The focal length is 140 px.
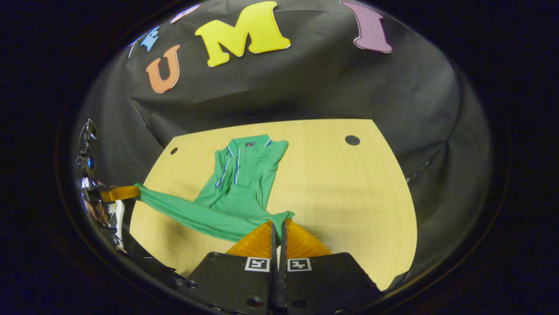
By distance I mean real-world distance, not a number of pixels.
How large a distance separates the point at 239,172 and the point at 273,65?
1.454 feet

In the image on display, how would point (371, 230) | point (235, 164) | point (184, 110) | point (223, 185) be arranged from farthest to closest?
point (184, 110) > point (235, 164) > point (223, 185) > point (371, 230)

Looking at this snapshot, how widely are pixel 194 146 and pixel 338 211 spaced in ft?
2.174

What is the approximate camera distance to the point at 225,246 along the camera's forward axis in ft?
0.873

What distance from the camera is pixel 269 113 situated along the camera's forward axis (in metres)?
0.595

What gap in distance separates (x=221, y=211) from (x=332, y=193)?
0.299 meters

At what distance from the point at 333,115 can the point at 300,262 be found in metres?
0.610

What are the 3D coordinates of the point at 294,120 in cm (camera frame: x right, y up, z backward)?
(6.3, 20.5, -59.9)

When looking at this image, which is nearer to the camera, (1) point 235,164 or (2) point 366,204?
(2) point 366,204

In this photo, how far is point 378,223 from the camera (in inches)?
9.68

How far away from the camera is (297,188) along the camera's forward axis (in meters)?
0.362

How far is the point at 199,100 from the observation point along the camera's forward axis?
0.541 meters

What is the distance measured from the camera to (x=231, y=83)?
473 millimetres

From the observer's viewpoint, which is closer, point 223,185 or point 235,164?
point 223,185

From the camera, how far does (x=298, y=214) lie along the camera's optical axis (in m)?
0.311

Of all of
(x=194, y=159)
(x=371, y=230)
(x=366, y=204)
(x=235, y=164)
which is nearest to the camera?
(x=371, y=230)

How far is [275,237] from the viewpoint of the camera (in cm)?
10.2

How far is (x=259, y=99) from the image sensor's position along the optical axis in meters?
0.534

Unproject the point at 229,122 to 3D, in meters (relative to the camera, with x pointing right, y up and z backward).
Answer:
(-0.261, 0.224, -0.654)

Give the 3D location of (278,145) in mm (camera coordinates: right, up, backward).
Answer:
(-7, 63, -479)

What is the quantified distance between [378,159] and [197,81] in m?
0.807

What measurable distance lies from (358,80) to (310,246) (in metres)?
0.580
